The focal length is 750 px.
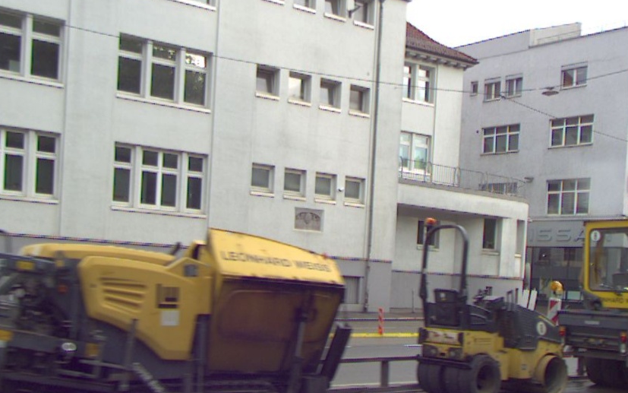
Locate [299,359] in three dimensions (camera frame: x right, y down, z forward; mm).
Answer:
(-175, 1784, 8440)

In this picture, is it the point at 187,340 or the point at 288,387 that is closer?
the point at 187,340

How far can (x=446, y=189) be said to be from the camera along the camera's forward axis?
3657 centimetres

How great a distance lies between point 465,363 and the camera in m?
10.1

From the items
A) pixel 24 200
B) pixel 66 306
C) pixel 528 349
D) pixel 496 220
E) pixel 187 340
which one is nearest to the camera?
pixel 66 306

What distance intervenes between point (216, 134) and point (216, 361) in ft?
71.2

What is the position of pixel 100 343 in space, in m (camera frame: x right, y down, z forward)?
(-2.05, 1.34, 6.93)

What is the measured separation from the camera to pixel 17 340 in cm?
642

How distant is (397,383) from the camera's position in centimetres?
1093

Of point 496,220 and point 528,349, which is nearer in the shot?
point 528,349

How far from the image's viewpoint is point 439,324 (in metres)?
10.4

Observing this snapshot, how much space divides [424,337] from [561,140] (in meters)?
42.8

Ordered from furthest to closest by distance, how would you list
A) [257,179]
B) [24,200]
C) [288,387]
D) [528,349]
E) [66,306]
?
[257,179], [24,200], [528,349], [288,387], [66,306]

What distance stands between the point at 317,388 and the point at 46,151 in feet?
65.3

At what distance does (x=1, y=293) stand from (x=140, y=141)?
67.3 ft

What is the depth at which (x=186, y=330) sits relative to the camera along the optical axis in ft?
24.6

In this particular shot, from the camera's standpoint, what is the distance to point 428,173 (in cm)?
4324

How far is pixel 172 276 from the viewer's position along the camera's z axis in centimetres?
733

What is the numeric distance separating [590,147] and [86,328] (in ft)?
153

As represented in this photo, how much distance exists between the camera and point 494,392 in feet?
35.1

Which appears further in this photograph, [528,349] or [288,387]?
[528,349]

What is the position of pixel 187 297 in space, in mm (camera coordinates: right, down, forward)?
(-1286, 974, 7421)

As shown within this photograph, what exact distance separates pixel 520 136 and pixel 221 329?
47.5m
